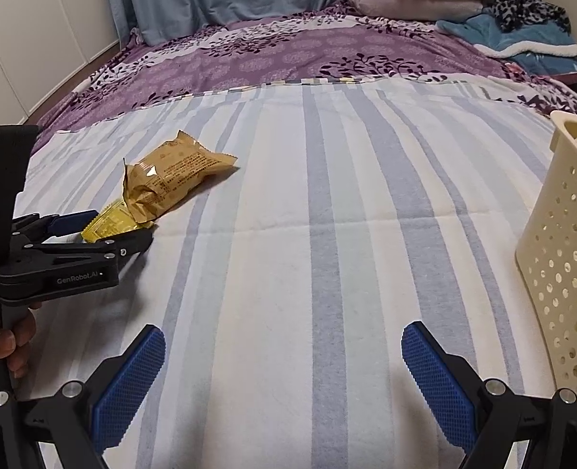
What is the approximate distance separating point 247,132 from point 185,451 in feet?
1.033

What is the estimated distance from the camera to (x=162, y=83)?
0.740m

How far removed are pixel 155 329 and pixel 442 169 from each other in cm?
24.9

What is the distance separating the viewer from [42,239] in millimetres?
189

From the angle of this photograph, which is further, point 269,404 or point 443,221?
point 443,221

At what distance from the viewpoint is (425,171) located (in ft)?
0.770

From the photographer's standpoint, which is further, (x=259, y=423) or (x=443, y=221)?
(x=443, y=221)

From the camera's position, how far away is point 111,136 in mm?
536

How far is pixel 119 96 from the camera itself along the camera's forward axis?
2.470 ft

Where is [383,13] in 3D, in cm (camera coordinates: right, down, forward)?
(38.7, -89.6, 91.2)

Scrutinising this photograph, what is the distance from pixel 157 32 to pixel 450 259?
5.173 ft

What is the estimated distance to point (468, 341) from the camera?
0.139 metres

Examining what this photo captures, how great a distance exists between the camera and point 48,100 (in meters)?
0.757

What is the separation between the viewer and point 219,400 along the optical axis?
0.140 metres

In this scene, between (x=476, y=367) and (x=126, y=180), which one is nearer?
(x=476, y=367)

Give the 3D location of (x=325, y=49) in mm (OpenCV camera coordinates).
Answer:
(107, -527, 724)

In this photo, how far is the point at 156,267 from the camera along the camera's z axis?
0.687 ft

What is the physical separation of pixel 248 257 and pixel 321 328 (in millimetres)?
72

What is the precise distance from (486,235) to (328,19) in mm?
1178

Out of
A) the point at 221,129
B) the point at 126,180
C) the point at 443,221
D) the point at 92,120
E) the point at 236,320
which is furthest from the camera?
the point at 92,120

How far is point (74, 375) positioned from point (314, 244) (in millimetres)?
200

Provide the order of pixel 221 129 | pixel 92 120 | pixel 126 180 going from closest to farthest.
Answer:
1. pixel 126 180
2. pixel 221 129
3. pixel 92 120

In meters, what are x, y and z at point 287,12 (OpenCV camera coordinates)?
(-0.002, -1.020, 1.087)
